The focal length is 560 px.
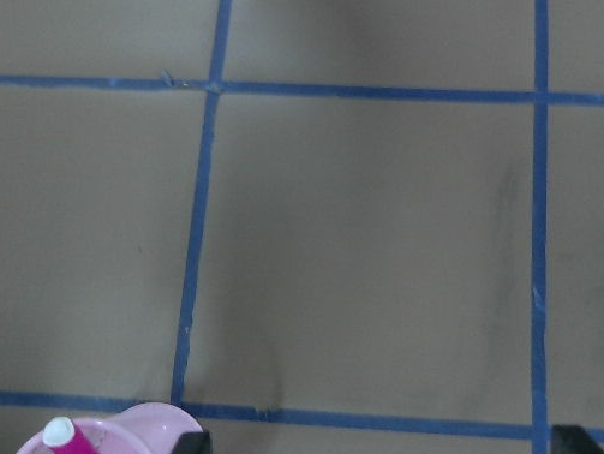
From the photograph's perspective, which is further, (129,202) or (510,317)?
(129,202)

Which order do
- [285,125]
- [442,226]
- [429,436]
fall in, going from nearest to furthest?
[429,436] → [442,226] → [285,125]

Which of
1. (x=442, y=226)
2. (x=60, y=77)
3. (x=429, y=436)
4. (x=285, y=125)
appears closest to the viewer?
(x=429, y=436)

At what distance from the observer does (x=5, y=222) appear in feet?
1.405

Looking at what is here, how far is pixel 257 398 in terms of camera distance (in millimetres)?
384

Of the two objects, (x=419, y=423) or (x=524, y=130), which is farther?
(x=524, y=130)

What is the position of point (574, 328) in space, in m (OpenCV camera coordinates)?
(0.186, 0.069, 0.369)

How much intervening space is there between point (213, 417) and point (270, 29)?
0.289 meters

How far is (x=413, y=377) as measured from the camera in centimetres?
37.5

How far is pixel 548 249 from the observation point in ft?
1.249

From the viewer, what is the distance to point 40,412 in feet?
1.308

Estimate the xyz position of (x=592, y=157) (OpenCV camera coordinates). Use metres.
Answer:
(0.208, -0.050, 0.389)

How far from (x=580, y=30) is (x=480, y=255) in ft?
0.615

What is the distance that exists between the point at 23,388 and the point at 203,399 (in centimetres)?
12.9

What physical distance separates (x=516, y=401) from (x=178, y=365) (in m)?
0.233

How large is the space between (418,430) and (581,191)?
0.202m

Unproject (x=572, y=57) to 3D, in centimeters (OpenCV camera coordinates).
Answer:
(20.0, -12.6, 40.5)

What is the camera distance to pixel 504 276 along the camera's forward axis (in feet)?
1.248

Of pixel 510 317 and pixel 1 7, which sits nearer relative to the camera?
pixel 510 317

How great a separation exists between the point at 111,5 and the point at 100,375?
284mm

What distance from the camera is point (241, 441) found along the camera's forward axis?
0.380 meters

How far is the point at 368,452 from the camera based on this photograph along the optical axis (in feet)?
1.211

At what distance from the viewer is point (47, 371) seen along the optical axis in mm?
403
